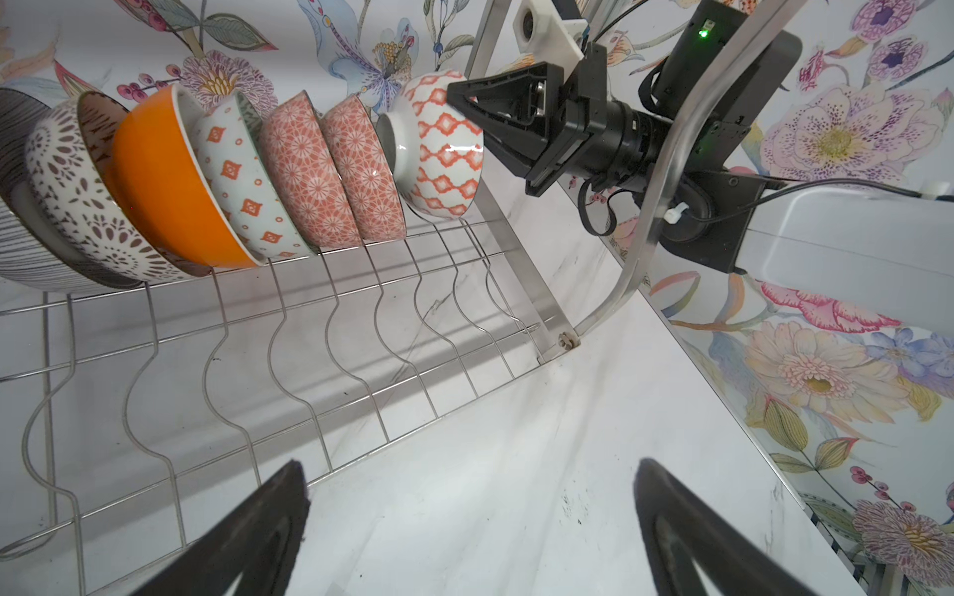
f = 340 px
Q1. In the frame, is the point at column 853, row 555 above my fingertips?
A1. No

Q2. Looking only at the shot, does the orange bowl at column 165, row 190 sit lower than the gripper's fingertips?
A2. No

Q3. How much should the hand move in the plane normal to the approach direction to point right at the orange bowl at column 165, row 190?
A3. Left 152 millimeters and up 54 millimeters

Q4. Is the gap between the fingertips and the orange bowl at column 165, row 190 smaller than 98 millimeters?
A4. No

